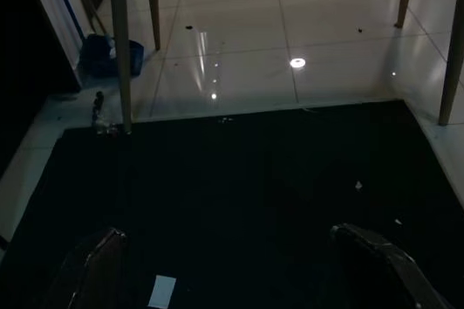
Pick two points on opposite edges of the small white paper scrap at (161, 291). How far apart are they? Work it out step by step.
Real span ≈ 7.7 cm
Edges: (157, 307), (166, 277)
Span in the image = √((166 − 157)² + (307 − 277)²) = 31 px
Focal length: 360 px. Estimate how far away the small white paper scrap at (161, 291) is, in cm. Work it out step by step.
Depth = focal length × real span / span in the image = 360 × 7.7 / 31 = 89.4 cm
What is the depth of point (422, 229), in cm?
90.1
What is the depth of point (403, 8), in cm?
143.1
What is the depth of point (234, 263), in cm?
92.0
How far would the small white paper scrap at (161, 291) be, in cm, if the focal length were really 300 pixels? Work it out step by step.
Depth = focal length × real span / span in the image = 300 × 7.7 / 31 = 74.5 cm
